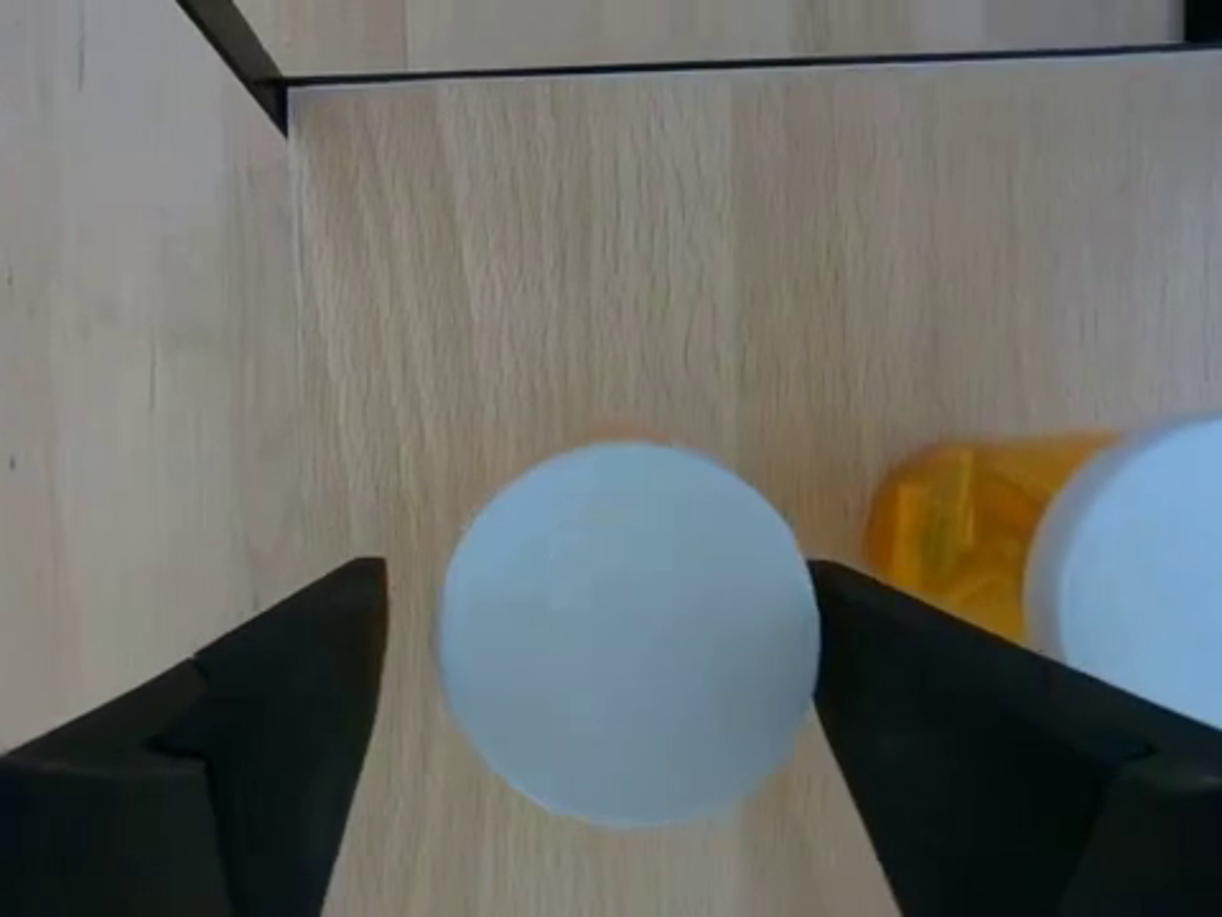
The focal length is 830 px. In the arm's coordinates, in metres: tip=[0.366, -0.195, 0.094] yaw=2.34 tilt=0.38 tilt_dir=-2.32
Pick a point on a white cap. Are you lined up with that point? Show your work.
White cap: at (630, 632)
Spot straight below the gripper: (592, 610)
Gap right in the image ≈ 0.002 m
Gap up in the image ≈ 0.001 m
Image right, in the arm's axes = (cos(yaw), sin(yaw)) = (cos(2.34), sin(2.34)) = (-0.696, 0.718)
Image up, in the arm's axes = (-sin(yaw), cos(yaw)) = (-0.718, -0.696)
Move = gap right · image right + gap up · image up = 0.002 · (-0.696, 0.718) + 0.001 · (-0.718, -0.696) = (-0.002, 0.001) m
New position = tip + move = (0.366, -0.195) + (-0.002, 0.001) = (0.364, -0.194) m
Distance to move = √((-0.002)² + 0.001²) = 0.002 m
Lined up (within 0.02 m)? 0.002 < 0.02, so yes
